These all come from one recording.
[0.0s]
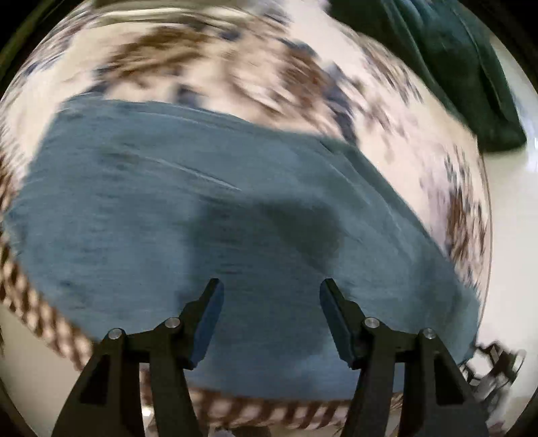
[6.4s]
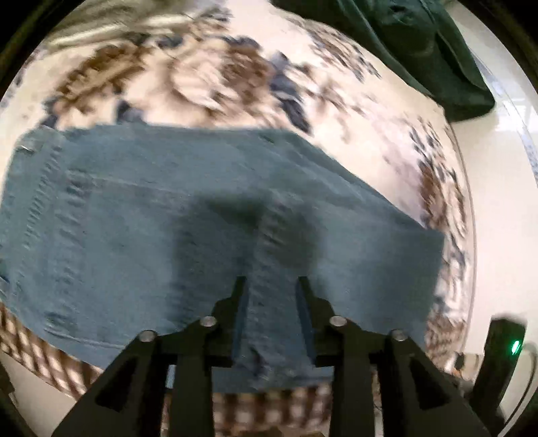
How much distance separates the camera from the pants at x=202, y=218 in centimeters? 15.6cm
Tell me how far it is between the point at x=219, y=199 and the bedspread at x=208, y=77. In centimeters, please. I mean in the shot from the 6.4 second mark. 15.9cm
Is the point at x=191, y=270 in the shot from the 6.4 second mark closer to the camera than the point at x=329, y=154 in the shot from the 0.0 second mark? yes
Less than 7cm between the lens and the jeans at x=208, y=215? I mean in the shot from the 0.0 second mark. no
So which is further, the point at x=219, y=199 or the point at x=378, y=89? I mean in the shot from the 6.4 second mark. the point at x=378, y=89
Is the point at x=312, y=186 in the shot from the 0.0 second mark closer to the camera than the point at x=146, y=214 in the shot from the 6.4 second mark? no
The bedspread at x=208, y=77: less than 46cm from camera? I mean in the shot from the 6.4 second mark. yes
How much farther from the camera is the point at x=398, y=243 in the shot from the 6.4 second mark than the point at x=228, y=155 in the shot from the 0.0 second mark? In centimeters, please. 4.5cm
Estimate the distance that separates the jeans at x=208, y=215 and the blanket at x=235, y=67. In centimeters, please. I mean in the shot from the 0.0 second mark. 18.3cm
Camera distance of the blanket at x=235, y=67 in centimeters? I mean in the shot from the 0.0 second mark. 18.5cm
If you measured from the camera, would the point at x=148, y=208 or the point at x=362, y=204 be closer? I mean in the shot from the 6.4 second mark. the point at x=148, y=208
